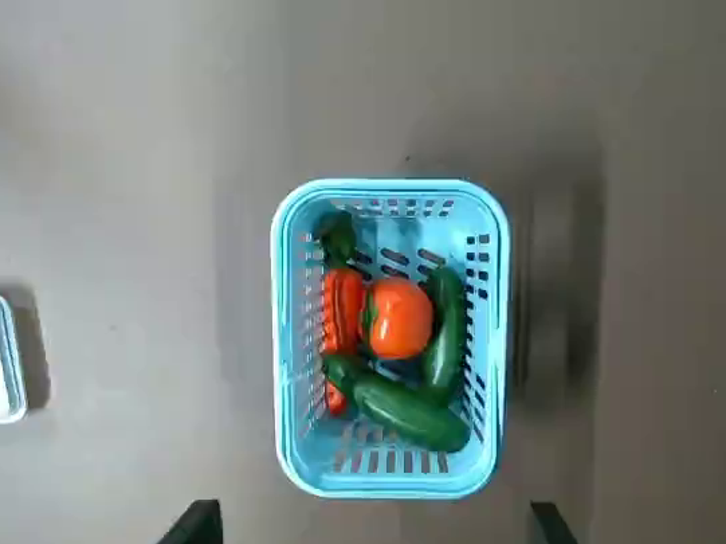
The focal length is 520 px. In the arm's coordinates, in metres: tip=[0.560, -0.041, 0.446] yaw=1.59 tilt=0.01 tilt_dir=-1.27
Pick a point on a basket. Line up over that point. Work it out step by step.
Basket: at (415, 224)
Going straight down, the gripper lands at: (401, 337)
Error right in the image ≈ 0.015 m
Error up in the image ≈ 0.114 m
Image right, in the arm's axes = (cos(yaw), sin(yaw)) = (cos(1.59), sin(1.59)) = (-0.019, 1.000)
Image up, in the arm's axes = (-sin(yaw), cos(yaw)) = (-1.000, -0.019)
Move = error right × image right + error up × image up = 0.015 × (-0.019, 1.000) + 0.114 × (-1.000, -0.019) = (-0.114, 0.013) m
Goal = tip + move = (0.560, -0.041) + (-0.114, 0.013) = (0.446, -0.028) m
Distance to move = √((-0.114)² + 0.013²) = 0.115 m
Lined up before moving (within 0.02 m)? 0.115 ≥ 0.02, so no
